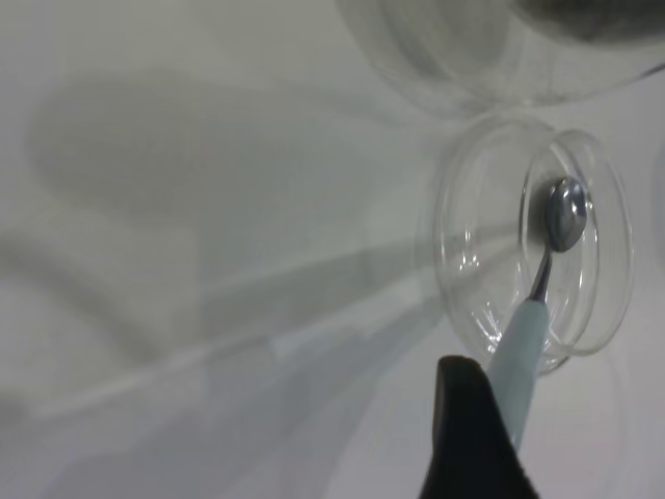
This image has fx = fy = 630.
(1) From where this photo was taken, how far away is the point at (242,252)?
Options: 0.324 meters | 0.154 meters | 0.074 meters
Solution: 0.154 meters
(2) Between the point at (580,188) and the point at (242,252), how far is it?
Options: 0.097 meters | 0.168 meters
Solution: 0.168 meters
(3) checking depth order, the point at (83,82) or the point at (270,227) nearer the camera?
Options: the point at (83,82) | the point at (270,227)
Solution: the point at (83,82)
(4) I need the actual distance from the point at (24,178) to the point at (270,227), not the on-screen one.
Options: 0.144 meters | 0.091 meters | 0.057 meters | 0.229 meters
Solution: 0.057 meters
(5) Camera-to-point at (24,178) range?
Options: 0.199 meters | 0.123 meters
Solution: 0.123 meters
(6) When you look at this photo, can you tell me which of the two, the point at (580,188) or the point at (375,467), is positioned farther away from the camera that took it?
Options: the point at (375,467) | the point at (580,188)
Solution: the point at (580,188)
(7) What's the distance between the point at (83,82) and the point at (590,238)?
Options: 0.402 meters | 0.213 meters
Solution: 0.213 meters
